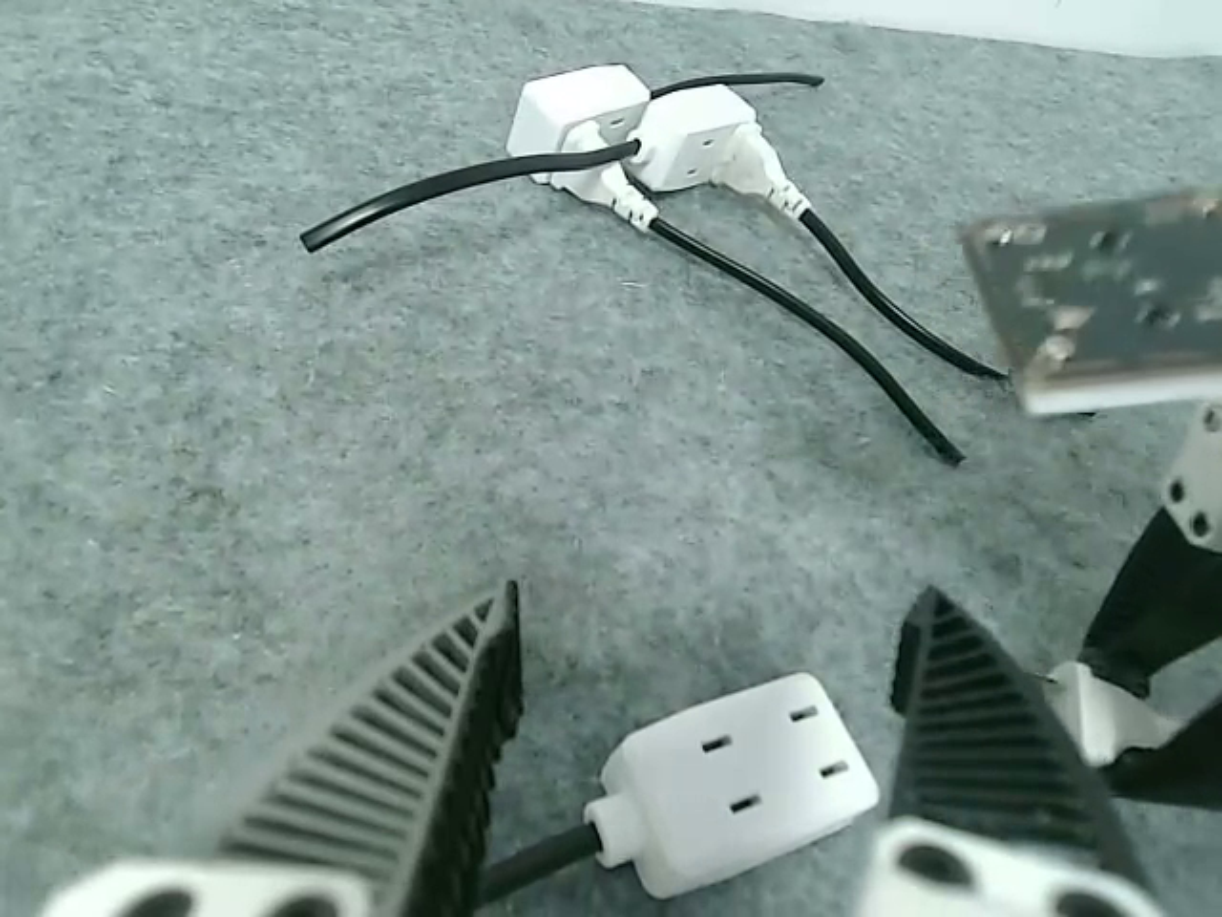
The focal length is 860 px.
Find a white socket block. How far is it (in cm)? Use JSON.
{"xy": [736, 780], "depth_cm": 16.7}
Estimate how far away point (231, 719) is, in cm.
16.8
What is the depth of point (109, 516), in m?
0.188
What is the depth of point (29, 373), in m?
0.205
